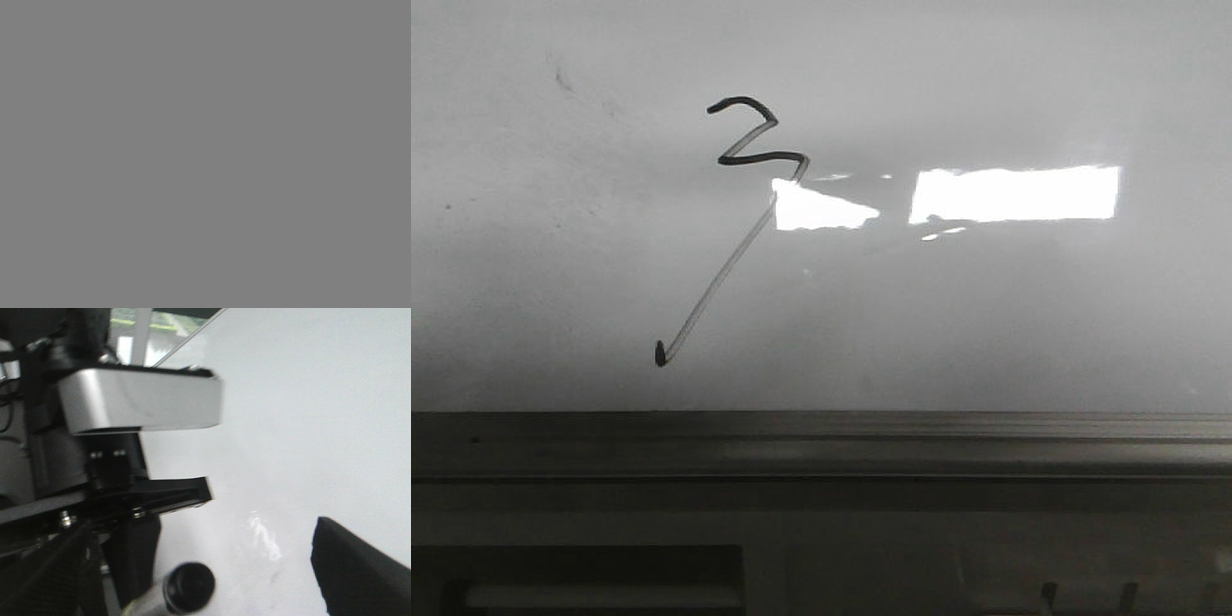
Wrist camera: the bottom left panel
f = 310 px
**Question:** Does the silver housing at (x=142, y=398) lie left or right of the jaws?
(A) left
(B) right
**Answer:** A

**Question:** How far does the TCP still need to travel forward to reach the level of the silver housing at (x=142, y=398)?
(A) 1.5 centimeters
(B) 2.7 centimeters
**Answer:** B

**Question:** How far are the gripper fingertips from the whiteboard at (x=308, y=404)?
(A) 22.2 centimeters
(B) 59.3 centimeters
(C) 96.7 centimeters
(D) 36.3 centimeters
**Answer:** D

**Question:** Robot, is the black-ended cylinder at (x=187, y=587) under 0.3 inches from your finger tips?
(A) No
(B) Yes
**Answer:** A

